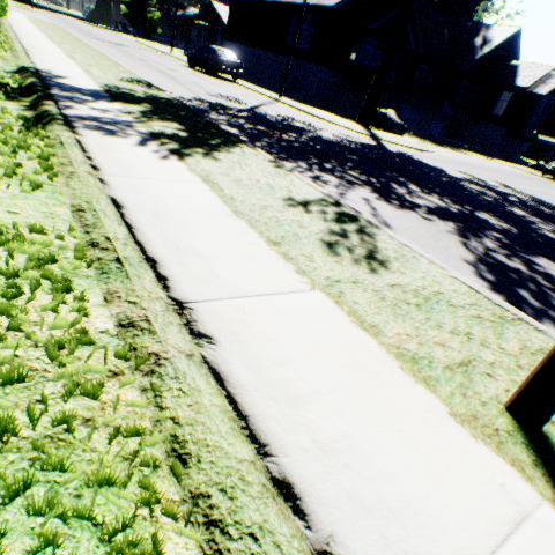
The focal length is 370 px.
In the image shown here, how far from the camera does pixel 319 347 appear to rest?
2273 millimetres

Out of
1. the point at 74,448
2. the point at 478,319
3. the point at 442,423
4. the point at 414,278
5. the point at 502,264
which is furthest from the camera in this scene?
the point at 502,264

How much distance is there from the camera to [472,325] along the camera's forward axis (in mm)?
3121

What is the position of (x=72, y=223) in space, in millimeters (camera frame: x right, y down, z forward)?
(-1638, -427, 2910)

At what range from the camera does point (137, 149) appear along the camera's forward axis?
4835mm

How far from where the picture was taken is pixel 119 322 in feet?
6.79

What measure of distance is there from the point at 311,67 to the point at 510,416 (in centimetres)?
3020

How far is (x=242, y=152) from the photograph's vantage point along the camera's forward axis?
6459mm

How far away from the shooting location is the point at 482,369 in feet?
8.45

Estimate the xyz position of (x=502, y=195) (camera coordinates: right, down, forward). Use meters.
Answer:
(6.98, -2.53, 11.82)

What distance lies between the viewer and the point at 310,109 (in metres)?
21.1

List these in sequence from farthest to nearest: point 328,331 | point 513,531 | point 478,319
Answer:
point 478,319, point 328,331, point 513,531

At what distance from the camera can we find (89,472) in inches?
53.3

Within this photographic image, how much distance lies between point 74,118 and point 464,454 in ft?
20.0

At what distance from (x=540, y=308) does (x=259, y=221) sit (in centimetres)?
331

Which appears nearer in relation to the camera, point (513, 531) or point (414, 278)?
point (513, 531)

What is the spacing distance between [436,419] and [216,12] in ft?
197

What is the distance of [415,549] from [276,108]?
18.0 metres

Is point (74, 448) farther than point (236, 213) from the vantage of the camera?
No

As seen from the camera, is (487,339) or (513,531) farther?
(487,339)

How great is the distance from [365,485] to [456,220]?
6.46 metres

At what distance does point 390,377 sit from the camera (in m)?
2.22

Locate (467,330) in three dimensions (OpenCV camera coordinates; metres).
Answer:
(1.53, 0.43, 3.03)
